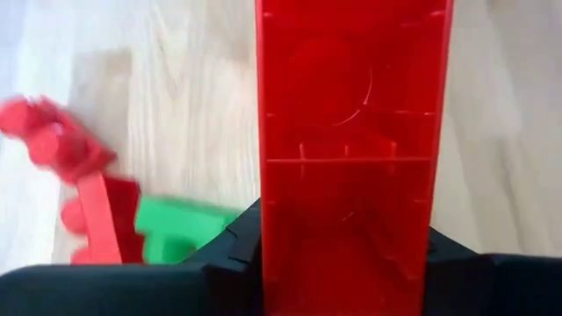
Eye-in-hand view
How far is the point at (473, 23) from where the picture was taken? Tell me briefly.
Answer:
Close to 21.5 centimetres.
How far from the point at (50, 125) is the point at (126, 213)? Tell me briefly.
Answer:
Around 7.1 centimetres.
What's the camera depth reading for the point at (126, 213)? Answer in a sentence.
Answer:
It's 17.2 centimetres away.
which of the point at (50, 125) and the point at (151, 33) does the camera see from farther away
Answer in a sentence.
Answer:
It's the point at (151, 33).
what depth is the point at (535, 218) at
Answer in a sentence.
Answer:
It's roughly 18.0 centimetres from the lens.
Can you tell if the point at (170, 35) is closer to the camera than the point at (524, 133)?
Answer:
No
